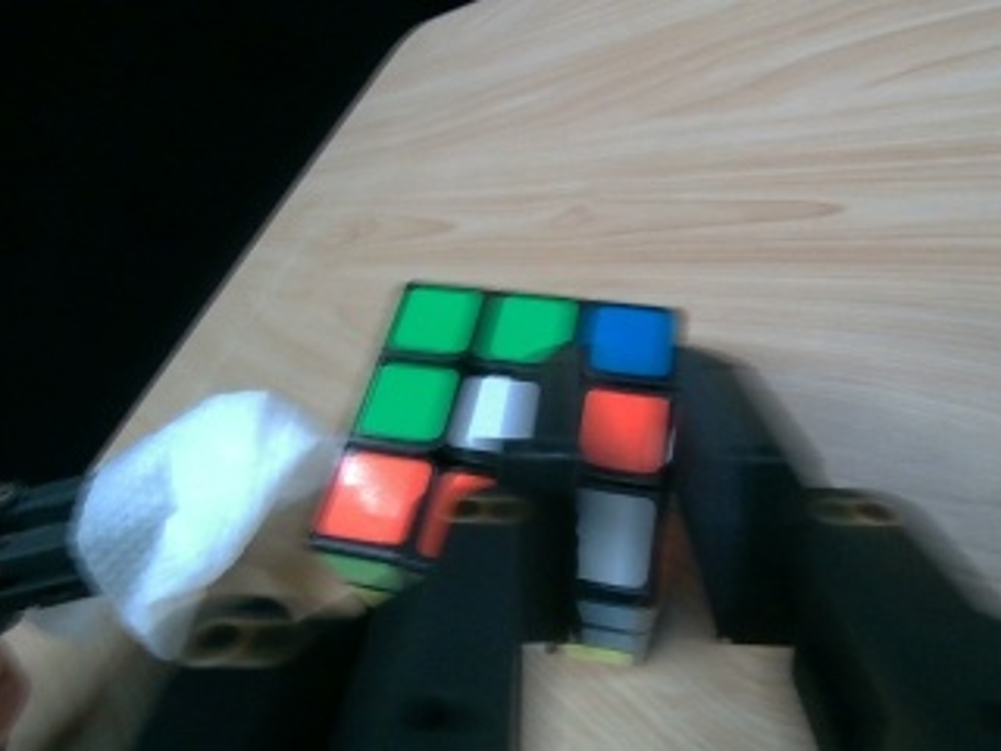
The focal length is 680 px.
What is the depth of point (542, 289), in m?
0.241
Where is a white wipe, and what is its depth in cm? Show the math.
Position in the image: (182, 495)
Edge pixels: (107, 597), (279, 402)
Apparent span = sqrt((279 - 107)^2 + (597 - 402)^2) = 260 px
True span: about 6.8 cm
Depth = focal length * true span / apparent span = 680 * 6.8 / 260 = 17.8 cm
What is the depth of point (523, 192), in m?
0.285
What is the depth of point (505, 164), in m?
0.310
